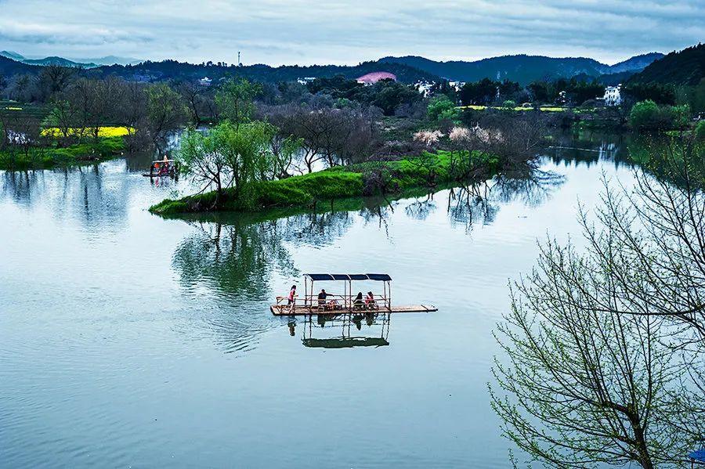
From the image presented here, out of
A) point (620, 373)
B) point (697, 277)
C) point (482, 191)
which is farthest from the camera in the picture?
point (482, 191)

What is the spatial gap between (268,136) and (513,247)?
2179 cm

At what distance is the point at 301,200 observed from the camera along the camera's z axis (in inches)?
2288

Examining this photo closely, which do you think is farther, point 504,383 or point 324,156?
point 324,156

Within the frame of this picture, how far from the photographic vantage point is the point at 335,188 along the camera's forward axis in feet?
206

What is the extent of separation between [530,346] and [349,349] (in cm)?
1241

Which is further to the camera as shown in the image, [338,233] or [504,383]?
[338,233]

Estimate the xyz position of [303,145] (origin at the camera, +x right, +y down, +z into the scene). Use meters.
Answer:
(-4.73, -8.62, 72.00)

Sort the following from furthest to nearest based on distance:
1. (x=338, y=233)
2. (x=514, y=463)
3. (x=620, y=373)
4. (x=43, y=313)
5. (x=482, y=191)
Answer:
1. (x=482, y=191)
2. (x=338, y=233)
3. (x=43, y=313)
4. (x=620, y=373)
5. (x=514, y=463)

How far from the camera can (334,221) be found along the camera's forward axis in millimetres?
52219

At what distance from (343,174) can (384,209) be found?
8.57 meters

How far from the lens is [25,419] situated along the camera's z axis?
21.7 m

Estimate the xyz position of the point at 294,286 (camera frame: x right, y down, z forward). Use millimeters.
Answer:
(-2419, 2205, 31328)

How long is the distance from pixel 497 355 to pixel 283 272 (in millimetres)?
13205

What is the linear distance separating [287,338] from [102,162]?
5683 cm

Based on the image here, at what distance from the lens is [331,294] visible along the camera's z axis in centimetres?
3212

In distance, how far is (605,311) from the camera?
1438cm

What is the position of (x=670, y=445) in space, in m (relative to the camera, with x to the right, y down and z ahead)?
(6.36, 4.21, 14.89)

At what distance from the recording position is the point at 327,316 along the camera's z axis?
31.5 m

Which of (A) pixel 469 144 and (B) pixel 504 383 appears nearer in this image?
(B) pixel 504 383

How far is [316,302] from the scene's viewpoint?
3231 cm

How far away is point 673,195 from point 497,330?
14.2 m

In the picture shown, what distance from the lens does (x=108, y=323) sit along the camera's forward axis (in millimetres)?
28891
